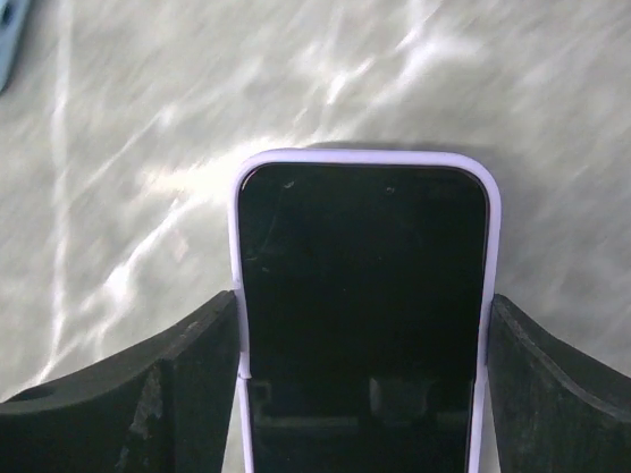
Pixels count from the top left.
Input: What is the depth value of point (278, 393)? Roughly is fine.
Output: 15 cm.
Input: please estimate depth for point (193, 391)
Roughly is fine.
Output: 11 cm.
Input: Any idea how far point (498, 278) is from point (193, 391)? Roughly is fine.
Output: 9 cm.
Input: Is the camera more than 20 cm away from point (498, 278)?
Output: No.
